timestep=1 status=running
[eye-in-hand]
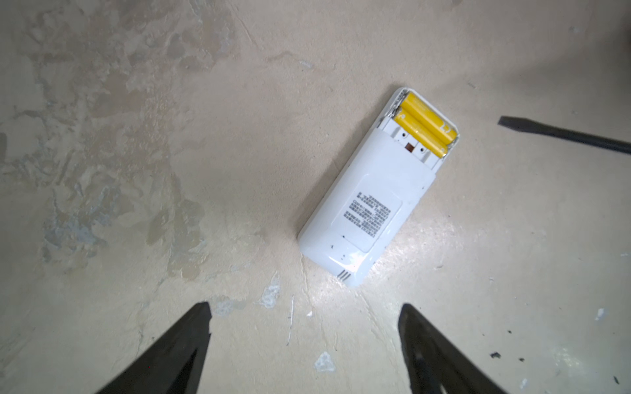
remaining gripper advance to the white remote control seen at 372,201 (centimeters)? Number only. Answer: 6.7
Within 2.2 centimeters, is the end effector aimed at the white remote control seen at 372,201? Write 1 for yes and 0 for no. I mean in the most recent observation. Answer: 0
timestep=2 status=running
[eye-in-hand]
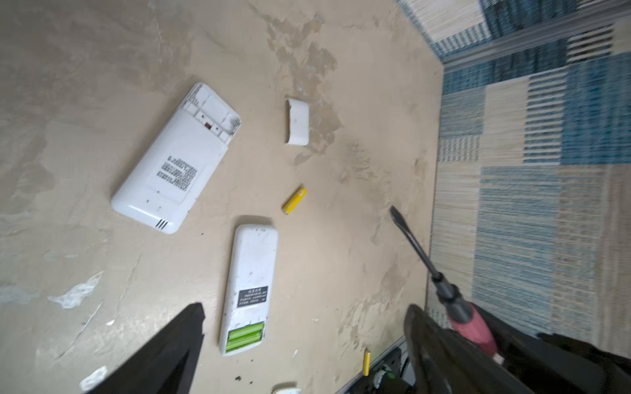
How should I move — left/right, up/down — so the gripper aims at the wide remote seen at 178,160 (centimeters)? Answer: left: 10.6 and up: 2.3
